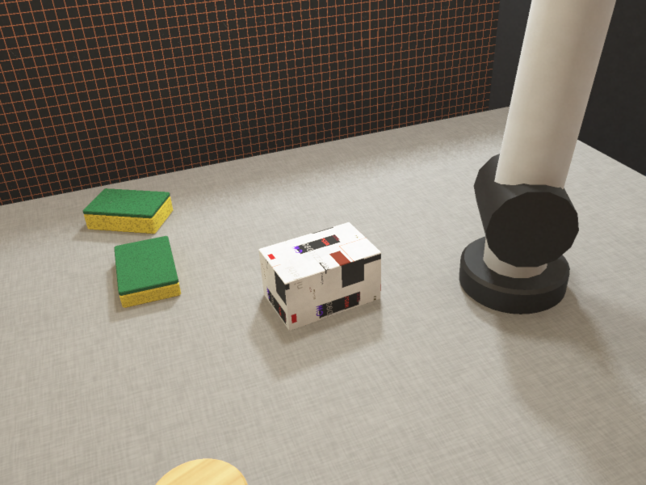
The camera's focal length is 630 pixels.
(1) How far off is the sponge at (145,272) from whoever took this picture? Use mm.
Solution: about 779 mm
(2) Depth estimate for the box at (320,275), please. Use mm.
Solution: about 693 mm
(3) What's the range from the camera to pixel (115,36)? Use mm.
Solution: about 1026 mm
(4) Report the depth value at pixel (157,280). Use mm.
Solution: about 763 mm
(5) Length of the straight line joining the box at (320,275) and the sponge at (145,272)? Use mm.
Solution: about 235 mm
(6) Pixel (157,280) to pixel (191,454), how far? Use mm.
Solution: about 254 mm
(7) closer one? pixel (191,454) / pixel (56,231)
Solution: pixel (191,454)
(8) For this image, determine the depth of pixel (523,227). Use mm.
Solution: about 665 mm
